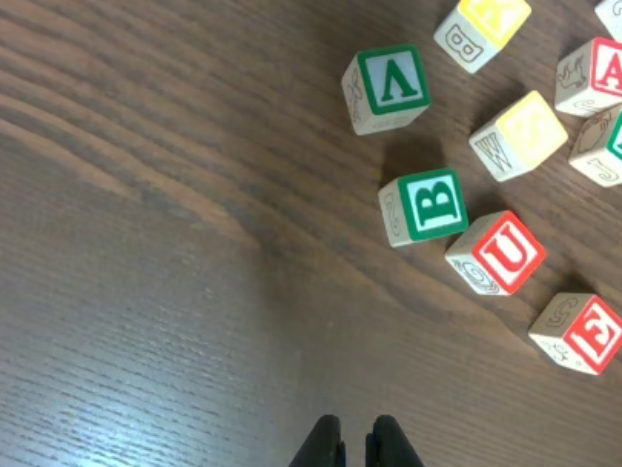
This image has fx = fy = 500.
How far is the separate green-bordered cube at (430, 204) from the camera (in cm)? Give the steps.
True span ≈ 3.9 cm
Edge pixels: (382, 215), (461, 198)
Apparent span = √((461 − 382)² + (215 − 198)²) = 81 px
Distance = focal length × true span ÷ apparent span = 500 × 3.9 ÷ 81 = 24.1 cm
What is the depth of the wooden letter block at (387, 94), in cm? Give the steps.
True span ≈ 3.6 cm
Edge pixels: (376, 49), (395, 127)
Apparent span = √((395 − 376)² + (127 − 49)²) = 80 px
Distance = focal length × true span ÷ apparent span = 500 × 3.6 ÷ 80 = 22.5 cm
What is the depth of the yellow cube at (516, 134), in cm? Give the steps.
True span ≈ 3.0 cm
Edge pixels: (501, 114), (538, 163)
Apparent span = √((538 − 501)² + (163 − 114)²) = 61 px
Distance = focal length × true span ÷ apparent span = 500 × 3.0 ÷ 61 = 24.6 cm
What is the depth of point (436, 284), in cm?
26.1
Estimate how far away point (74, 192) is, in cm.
22.1
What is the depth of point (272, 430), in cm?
23.8
